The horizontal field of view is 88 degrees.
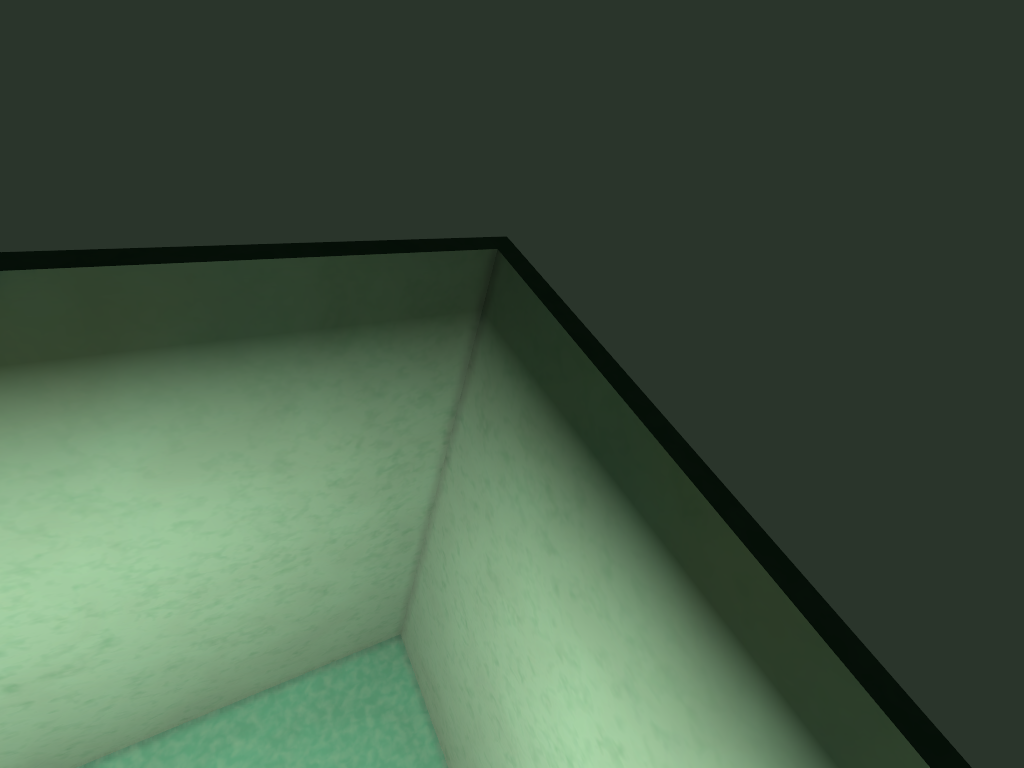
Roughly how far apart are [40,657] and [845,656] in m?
2.193

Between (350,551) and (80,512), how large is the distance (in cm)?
94.5

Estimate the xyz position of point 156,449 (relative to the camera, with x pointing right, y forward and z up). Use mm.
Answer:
(-879, 1316, -162)

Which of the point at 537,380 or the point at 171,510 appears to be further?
the point at 171,510

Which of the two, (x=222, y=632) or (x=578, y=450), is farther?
(x=222, y=632)

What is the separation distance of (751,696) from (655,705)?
29.2 cm

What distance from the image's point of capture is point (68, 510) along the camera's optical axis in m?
1.319

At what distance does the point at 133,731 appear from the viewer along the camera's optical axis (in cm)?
229.2

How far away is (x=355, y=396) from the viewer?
1.514m

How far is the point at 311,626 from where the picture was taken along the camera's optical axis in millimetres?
2397

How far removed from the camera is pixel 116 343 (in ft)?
3.559

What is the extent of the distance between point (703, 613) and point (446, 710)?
1.962 metres

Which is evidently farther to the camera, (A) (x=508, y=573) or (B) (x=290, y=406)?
(A) (x=508, y=573)

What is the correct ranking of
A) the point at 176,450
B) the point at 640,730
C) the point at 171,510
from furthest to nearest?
the point at 171,510 → the point at 176,450 → the point at 640,730

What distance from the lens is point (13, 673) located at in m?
1.651

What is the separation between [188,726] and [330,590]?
1.049m

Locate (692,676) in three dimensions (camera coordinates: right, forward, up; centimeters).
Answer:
(34.6, 102.0, -56.1)

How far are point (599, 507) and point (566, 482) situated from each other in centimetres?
12.3

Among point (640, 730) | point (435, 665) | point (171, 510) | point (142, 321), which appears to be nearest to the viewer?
point (142, 321)

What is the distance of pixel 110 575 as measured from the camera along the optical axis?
155.1 cm

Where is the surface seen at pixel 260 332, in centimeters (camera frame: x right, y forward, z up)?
(-57.9, 122.5, 11.9)

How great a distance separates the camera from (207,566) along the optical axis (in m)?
1.737

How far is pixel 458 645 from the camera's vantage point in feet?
7.107
